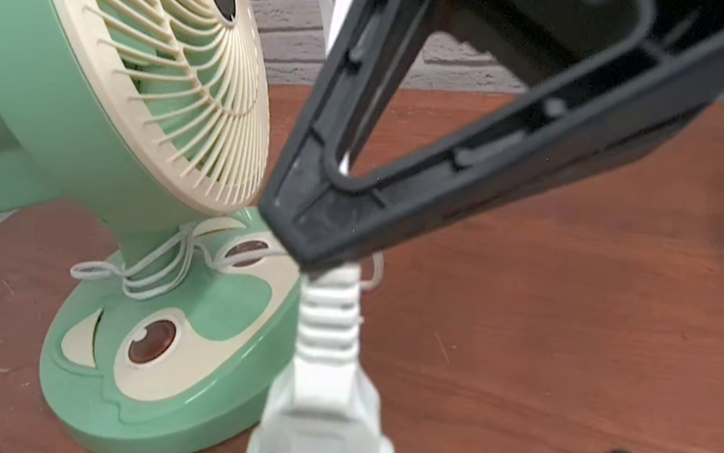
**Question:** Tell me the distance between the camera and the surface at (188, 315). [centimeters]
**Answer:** around 36.2 cm

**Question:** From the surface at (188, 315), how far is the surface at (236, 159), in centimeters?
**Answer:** around 11.8 cm

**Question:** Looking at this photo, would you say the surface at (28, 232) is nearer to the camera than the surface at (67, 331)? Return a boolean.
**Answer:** false

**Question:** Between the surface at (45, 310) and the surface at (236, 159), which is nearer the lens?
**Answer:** the surface at (236, 159)

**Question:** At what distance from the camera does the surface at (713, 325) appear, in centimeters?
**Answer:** around 33.6 cm

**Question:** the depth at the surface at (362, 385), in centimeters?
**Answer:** around 12.0 cm

